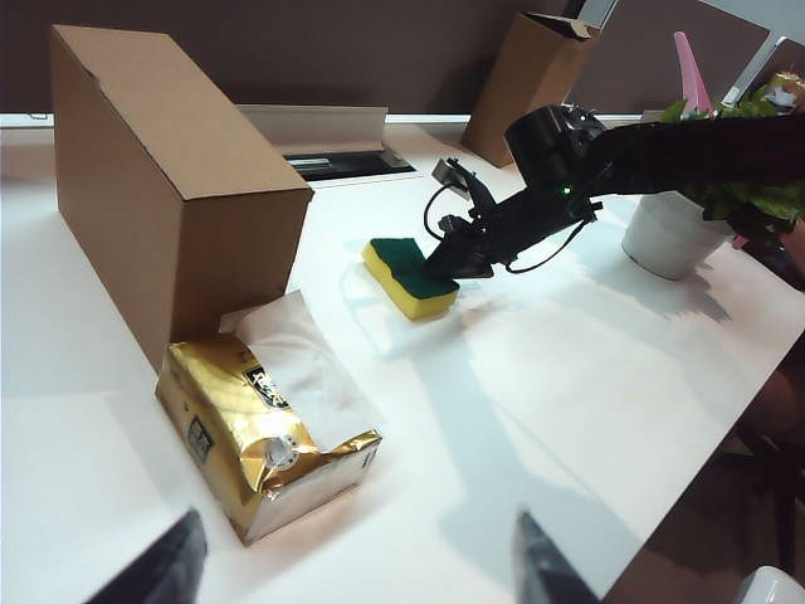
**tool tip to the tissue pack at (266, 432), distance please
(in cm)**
28.7

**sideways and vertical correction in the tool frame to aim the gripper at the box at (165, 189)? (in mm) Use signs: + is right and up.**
-144, -29

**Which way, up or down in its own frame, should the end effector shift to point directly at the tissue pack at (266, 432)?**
down

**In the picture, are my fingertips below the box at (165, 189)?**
yes

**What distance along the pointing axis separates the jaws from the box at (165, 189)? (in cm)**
27.3

